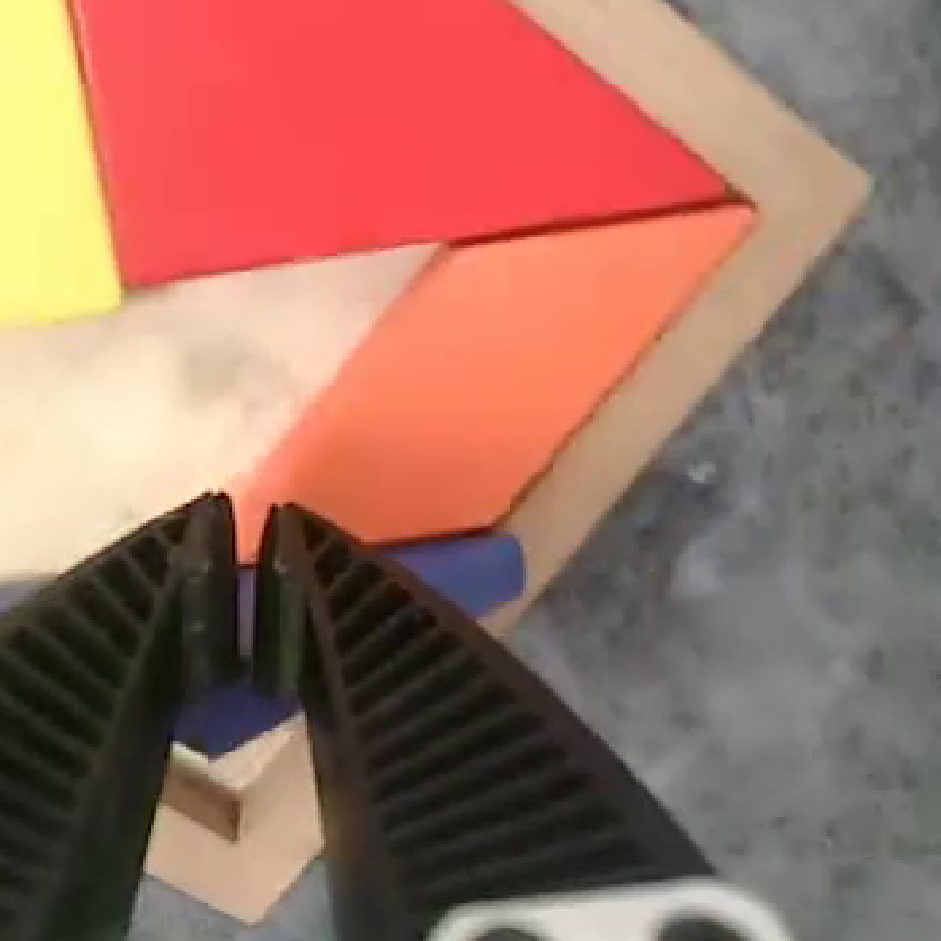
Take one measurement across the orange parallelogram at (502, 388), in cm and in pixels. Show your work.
Actual size ≈ 2.7 cm
Opposite edges: (400, 298), (564, 442)
Apparent size = √((564 - 400)² + (442 - 298)²) = 218 px
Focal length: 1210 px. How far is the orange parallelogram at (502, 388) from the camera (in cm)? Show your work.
Distance from the camera = focal length · actual size / apparent size = 1210 · 2.7 / 218 = 15.0 cm
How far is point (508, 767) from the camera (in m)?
0.092
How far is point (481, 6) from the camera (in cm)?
12.9
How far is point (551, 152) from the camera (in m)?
0.134
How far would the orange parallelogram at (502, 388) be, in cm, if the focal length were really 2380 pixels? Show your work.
Distance from the camera = focal length · actual size / apparent size = 2380 · 2.7 / 218 = 29.5 cm
